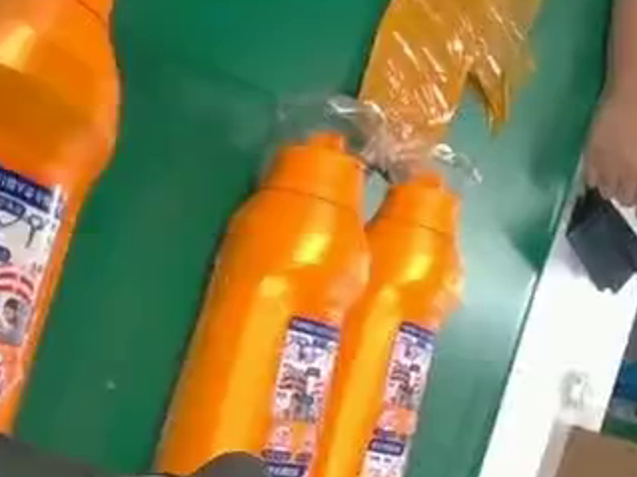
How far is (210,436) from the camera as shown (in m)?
0.400

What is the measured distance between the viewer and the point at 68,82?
10.94 inches

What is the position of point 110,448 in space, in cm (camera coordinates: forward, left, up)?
(40.8, 9.7, -9.9)

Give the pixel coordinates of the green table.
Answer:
(222, 60)

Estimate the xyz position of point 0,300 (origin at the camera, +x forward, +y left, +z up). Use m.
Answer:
(0.272, 0.097, -0.020)

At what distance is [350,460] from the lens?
49.1cm

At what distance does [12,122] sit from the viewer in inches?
10.68

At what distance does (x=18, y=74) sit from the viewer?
266 mm

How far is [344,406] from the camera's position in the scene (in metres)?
0.492

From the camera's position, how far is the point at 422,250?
1.713 feet

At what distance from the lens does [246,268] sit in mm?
423
